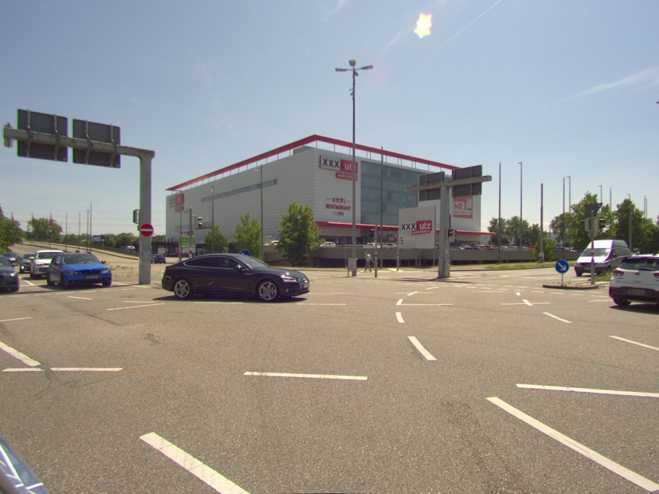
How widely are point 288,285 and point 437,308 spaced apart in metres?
4.29

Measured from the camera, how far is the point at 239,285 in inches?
465

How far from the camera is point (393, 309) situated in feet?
34.4

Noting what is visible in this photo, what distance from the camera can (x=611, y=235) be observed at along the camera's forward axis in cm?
6253

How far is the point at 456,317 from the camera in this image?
9.29m

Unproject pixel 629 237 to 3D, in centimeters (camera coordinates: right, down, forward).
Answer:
(5298, -167, 7288)

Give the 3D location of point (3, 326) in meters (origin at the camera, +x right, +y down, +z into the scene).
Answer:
(-6.46, 1.54, 8.13)

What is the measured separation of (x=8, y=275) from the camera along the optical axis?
1541 centimetres

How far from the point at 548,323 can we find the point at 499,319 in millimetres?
946

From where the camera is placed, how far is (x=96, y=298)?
13.2 metres

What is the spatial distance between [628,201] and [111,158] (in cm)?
8407

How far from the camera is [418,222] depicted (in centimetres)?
4283

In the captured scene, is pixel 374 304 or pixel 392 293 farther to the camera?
pixel 392 293

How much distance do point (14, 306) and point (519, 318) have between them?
13281mm

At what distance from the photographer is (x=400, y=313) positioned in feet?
32.4

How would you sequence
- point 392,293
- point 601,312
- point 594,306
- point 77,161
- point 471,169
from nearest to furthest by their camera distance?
point 601,312
point 594,306
point 392,293
point 77,161
point 471,169

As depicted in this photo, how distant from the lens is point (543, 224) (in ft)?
170

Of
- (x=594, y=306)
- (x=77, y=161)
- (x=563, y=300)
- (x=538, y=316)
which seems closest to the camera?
(x=538, y=316)

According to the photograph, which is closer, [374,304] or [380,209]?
[374,304]

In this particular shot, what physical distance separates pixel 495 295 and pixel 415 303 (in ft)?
14.2

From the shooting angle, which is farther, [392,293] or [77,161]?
[77,161]

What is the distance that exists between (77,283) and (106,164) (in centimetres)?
511

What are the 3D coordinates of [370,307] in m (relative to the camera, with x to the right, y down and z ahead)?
(1.08, 1.57, 10.86)
